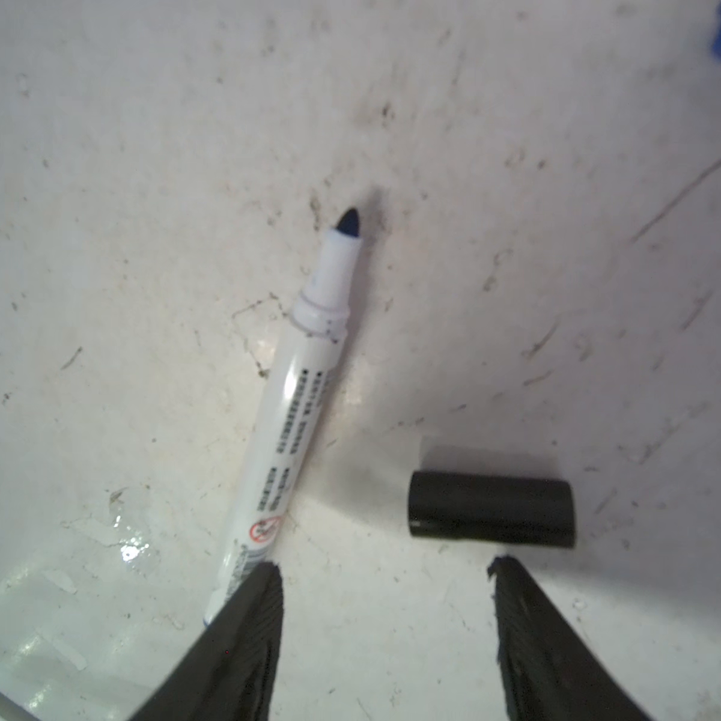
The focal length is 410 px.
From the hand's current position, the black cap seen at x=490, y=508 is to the right.
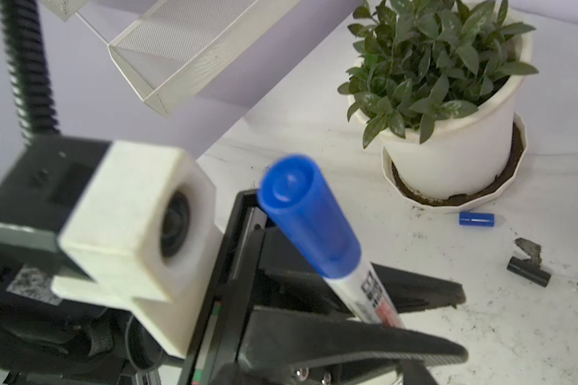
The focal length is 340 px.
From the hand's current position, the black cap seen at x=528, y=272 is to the right.
